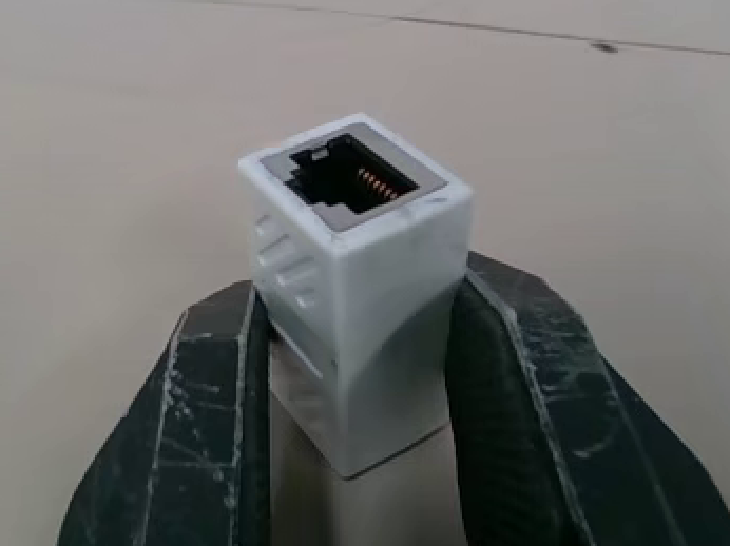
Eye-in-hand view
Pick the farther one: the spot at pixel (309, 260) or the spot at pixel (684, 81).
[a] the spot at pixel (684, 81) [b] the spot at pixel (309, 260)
a
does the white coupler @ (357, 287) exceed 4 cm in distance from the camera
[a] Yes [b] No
a
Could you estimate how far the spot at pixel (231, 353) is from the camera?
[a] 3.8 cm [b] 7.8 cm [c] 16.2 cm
b
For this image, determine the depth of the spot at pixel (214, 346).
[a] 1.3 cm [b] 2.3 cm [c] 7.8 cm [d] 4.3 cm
c
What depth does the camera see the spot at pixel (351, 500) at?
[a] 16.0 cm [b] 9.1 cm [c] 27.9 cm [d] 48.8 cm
b
